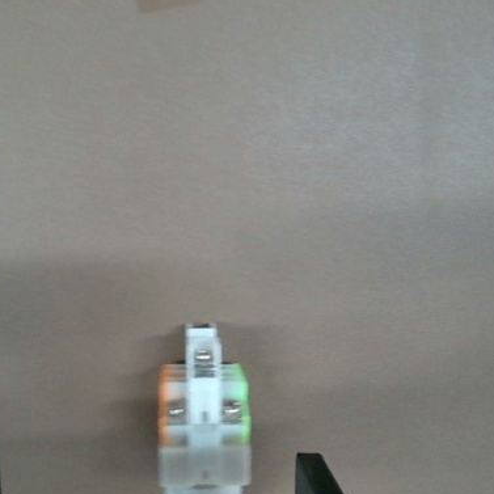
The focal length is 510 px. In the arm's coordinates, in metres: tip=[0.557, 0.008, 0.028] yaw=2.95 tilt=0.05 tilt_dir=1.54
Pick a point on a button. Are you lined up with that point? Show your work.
Button: pixel (205, 464)
Going straight down, the gripper lands at: (155, 416)
Gap right in the image ~ 0.019 m
Gap up in the image ~ -0.001 m
Image right, in the arm's axes = (cos(yaw), sin(yaw)) = (cos(2.95), sin(2.95)) = (-0.982, 0.190)
Image up, in the arm's axes = (-sin(yaw), cos(yaw)) = (-0.190, -0.982)
Move = gap right * image right + gap up * image up = 0.019 * (-0.982, 0.190) + (-0.001) * (-0.190, -0.982) = (-0.018, 0.005) m
Target = tip + move = (0.557, 0.008) + (-0.018, 0.005) = (0.539, 0.013) m
Length of the move = sqrt((-0.018)**2 + 0.005**2) = 0.019 m
Lined up (within 0.02 m)? 0.019 < 0.02, so yes
